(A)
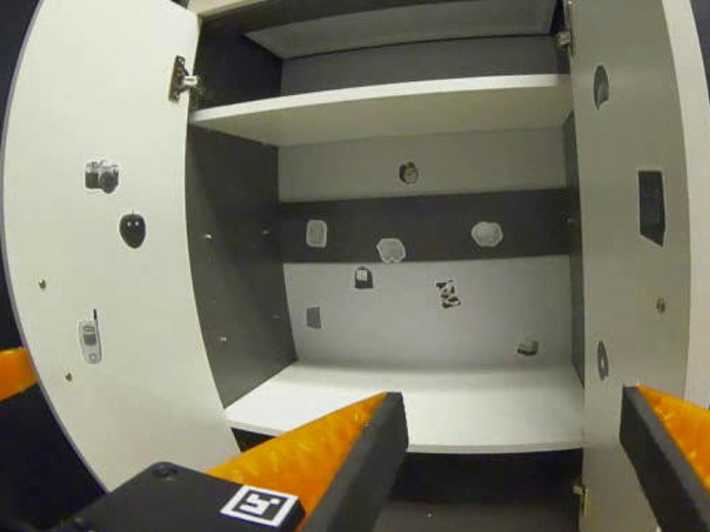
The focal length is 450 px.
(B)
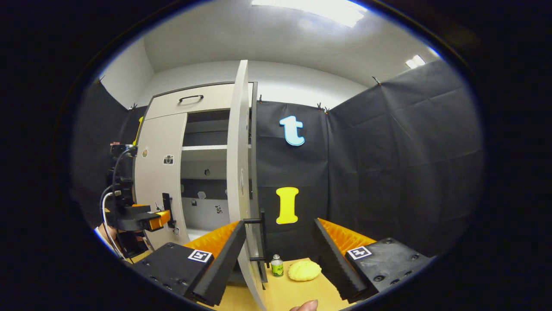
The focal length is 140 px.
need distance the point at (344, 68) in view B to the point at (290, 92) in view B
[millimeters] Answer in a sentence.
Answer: It's about 1113 mm.
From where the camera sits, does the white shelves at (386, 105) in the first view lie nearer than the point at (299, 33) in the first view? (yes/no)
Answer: yes
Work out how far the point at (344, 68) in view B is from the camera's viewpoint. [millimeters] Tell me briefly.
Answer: 1390 mm, roughly.
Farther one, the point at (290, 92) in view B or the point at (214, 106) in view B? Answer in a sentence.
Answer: The farther one is the point at (290, 92) in view B.
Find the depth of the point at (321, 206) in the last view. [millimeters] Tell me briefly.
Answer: Depth: 976 mm.
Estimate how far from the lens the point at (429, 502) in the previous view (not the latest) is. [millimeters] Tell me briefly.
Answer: Approximately 628 mm.
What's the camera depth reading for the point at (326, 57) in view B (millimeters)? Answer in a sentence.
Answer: I'd estimate 1240 mm.
